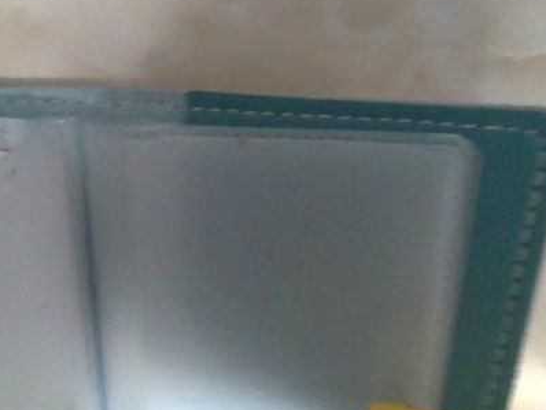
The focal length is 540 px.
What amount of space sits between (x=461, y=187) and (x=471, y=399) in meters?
0.042

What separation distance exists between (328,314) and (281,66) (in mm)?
45

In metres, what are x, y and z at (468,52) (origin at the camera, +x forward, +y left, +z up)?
(0.103, -0.035, 0.028)

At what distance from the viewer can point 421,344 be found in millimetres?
100

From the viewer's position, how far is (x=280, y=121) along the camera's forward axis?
9.3cm

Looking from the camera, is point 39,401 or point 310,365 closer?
point 39,401

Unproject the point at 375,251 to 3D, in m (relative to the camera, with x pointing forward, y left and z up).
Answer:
(0.094, -0.017, -0.008)

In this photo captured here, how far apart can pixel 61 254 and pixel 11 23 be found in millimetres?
41

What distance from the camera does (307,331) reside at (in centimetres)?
9.7

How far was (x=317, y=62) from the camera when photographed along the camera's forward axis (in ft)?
0.325

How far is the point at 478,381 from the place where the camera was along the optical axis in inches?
4.11

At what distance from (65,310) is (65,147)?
0.089 feet

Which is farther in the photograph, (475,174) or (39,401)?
(475,174)

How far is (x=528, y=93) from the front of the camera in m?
0.107

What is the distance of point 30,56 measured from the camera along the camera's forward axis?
0.091m

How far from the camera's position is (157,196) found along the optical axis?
0.091 metres

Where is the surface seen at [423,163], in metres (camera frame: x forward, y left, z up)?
(0.092, -0.025, 0.007)

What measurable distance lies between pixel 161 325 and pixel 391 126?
2.12 inches

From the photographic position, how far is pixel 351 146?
90mm

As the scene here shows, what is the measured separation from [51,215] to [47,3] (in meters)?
0.037
